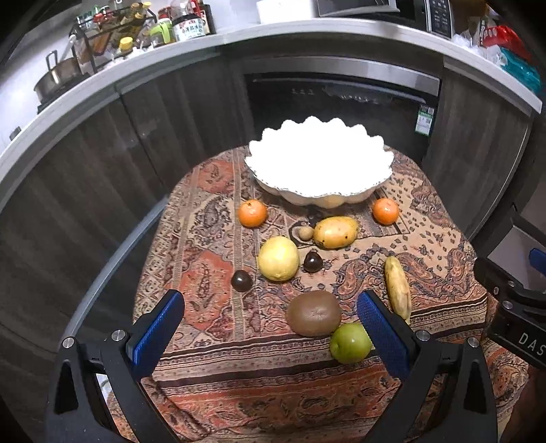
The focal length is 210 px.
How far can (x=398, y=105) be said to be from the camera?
1.345ft

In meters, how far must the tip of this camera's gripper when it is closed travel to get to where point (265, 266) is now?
0.132

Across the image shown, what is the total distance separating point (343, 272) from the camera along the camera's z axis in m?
0.281

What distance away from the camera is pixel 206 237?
1.165 feet

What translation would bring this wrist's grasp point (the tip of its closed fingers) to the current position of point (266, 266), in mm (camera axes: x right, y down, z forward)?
(-6, 10, 131)

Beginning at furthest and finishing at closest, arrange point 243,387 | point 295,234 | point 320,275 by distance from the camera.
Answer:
point 295,234 → point 320,275 → point 243,387

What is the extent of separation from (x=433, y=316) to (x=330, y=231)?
202 millimetres

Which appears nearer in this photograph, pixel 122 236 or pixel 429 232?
pixel 429 232

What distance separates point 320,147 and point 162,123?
1.327ft

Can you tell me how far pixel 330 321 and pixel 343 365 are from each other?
6.3 cm

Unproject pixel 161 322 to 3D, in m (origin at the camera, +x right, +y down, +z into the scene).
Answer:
(-0.050, 0.042, 0.081)

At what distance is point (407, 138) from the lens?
46.7 cm

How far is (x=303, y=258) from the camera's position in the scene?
1.006 feet

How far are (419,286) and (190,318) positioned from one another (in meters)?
0.331

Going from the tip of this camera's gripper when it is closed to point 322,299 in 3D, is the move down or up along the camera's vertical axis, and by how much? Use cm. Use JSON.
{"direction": "down", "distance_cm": 4.1}

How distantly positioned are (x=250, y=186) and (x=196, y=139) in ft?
0.965

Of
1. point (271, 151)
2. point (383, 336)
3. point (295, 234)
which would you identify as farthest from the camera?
point (271, 151)

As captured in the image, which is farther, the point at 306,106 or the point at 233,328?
the point at 306,106

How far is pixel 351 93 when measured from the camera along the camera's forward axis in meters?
0.460

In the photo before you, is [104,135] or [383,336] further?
[104,135]

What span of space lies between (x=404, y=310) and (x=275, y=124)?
675mm

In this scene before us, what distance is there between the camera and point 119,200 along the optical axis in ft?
1.335

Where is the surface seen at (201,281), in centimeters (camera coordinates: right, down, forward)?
(-10.5, 7.6, 30.1)

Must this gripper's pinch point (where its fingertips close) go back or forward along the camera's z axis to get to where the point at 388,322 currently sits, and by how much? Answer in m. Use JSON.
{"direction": "back", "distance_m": 0.054}

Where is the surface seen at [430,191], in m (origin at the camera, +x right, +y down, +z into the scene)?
(0.345, -0.087, 0.352)

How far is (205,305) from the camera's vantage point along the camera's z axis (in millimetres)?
269

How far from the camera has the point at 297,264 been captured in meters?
0.268
